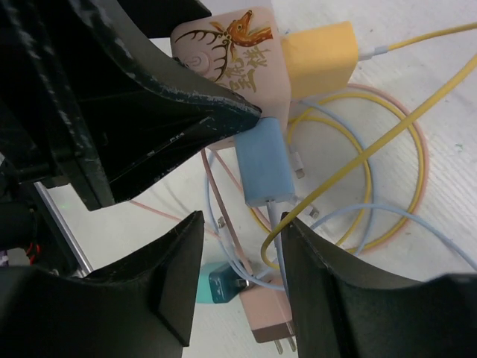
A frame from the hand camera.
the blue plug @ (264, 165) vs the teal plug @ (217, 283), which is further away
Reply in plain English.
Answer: From the camera's viewpoint, the farther of the blue plug @ (264, 165) and the teal plug @ (217, 283) is the teal plug.
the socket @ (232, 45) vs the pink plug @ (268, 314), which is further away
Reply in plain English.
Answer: From the camera's viewpoint, the farther of the socket @ (232, 45) and the pink plug @ (268, 314) is the pink plug.
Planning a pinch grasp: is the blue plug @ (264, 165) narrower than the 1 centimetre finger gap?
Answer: No.
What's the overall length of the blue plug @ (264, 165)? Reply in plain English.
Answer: A ruler laid along the blue plug @ (264, 165) would read about 4 centimetres.
